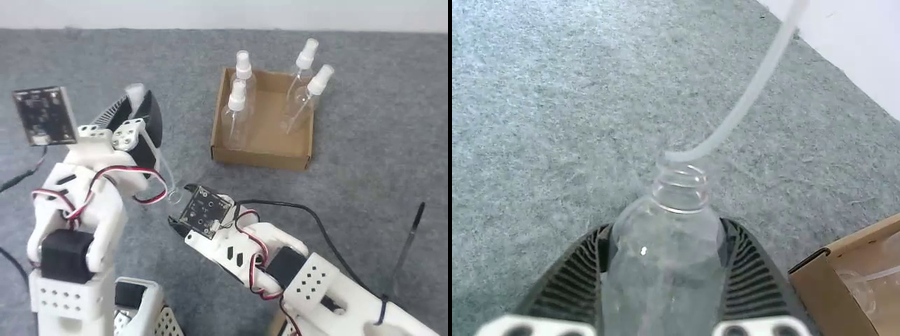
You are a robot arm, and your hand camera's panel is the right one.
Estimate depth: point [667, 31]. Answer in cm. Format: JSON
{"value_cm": 38.5}
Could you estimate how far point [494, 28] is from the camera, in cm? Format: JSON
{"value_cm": 33.1}
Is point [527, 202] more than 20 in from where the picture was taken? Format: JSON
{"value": false}
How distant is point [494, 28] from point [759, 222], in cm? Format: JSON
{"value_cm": 33.1}
